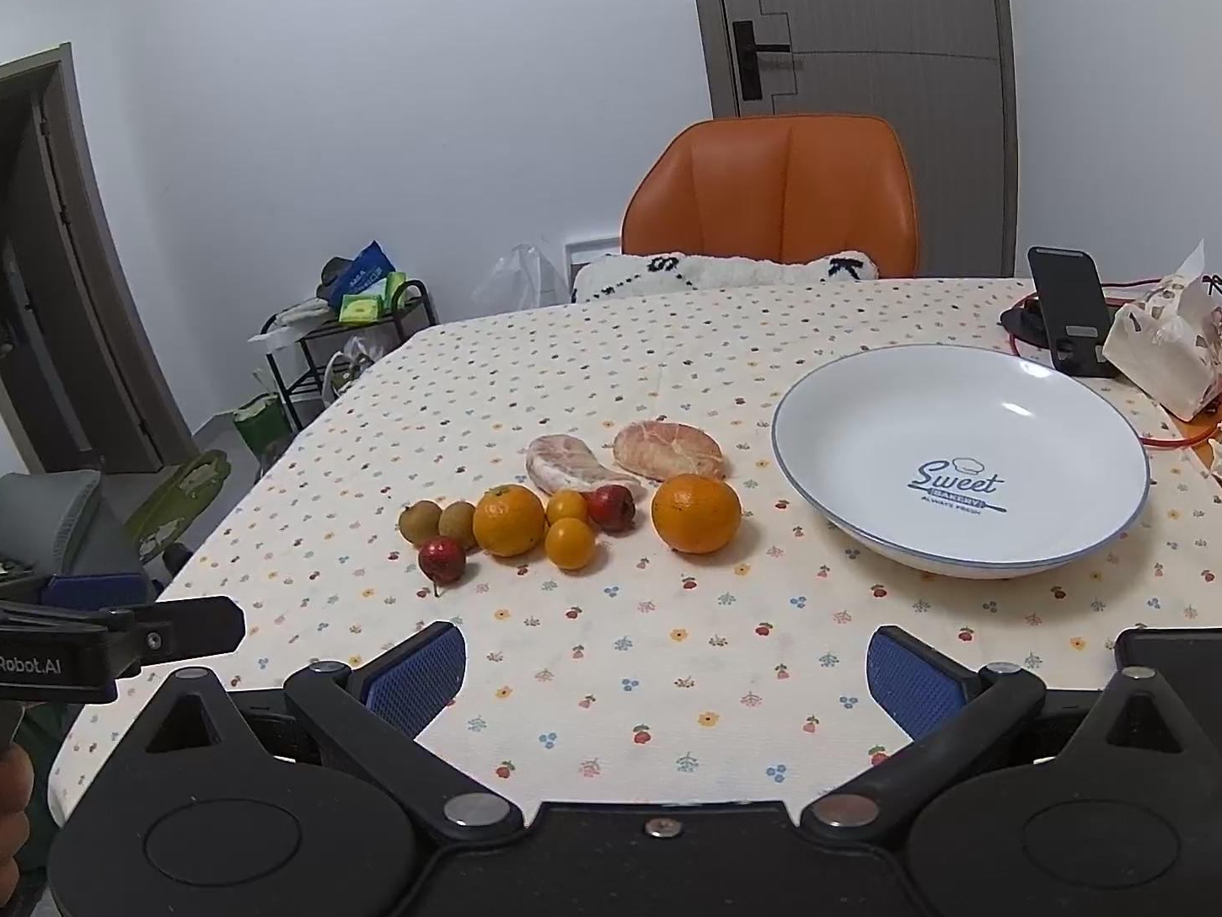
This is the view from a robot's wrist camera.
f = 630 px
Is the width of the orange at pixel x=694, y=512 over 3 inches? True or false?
False.
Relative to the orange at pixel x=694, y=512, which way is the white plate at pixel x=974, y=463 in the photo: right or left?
Right.
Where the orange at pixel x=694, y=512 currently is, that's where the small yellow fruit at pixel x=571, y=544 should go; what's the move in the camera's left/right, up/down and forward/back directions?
2.3 inches right, then 0.6 inches up, then 0.5 inches back.
